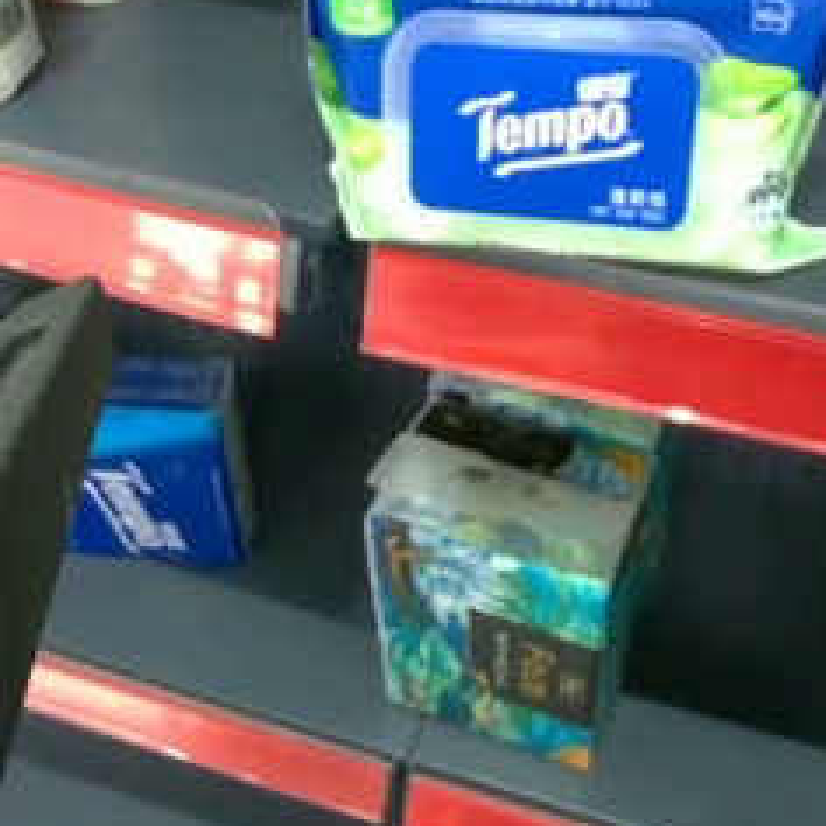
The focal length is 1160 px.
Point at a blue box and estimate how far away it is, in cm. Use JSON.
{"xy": [162, 512], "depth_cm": 75.3}
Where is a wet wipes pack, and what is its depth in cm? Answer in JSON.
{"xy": [565, 82], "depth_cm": 37.6}
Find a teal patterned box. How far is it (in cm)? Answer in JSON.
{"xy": [512, 554], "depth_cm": 57.1}
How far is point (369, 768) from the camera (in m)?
0.69
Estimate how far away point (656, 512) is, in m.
0.66
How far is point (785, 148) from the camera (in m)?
0.38
